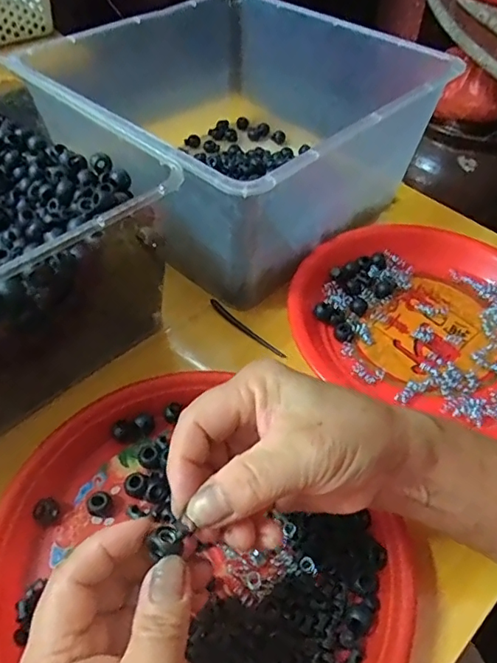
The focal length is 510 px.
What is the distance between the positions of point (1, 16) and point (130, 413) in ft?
2.526

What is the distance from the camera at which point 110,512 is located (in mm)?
328

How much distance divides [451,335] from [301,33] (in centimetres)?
37.1

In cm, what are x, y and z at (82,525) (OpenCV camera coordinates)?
(-10.3, 12.1, 32.0)

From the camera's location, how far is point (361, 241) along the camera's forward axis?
48.2 cm

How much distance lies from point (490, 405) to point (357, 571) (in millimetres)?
166

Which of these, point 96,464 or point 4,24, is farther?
point 4,24

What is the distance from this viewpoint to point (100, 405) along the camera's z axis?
1.161ft

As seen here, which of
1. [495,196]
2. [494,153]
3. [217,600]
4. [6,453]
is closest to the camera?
[217,600]

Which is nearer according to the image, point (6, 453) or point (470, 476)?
point (470, 476)

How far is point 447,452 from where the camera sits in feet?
0.826

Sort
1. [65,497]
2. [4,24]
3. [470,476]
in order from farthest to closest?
1. [4,24]
2. [65,497]
3. [470,476]

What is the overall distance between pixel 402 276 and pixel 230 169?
22.1 cm

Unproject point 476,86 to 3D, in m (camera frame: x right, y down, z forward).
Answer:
(0.405, -0.433, 0.909)

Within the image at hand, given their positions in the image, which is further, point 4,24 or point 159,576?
point 4,24

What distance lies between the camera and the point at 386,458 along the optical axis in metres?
0.229

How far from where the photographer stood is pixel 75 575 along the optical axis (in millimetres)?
205

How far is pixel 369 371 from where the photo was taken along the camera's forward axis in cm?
40.1

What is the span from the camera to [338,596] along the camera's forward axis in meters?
0.292

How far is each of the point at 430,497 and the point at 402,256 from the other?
0.937 ft

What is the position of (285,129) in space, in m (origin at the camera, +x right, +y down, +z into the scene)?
(0.048, -0.259, 0.658)

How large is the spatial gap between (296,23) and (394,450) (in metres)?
0.505

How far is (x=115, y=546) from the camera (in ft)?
0.702
